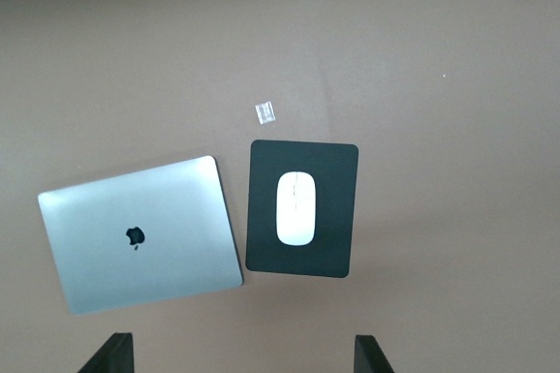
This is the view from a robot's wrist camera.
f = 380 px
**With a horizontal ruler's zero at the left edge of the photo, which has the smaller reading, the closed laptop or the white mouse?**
the closed laptop

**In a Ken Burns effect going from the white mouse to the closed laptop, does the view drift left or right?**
left

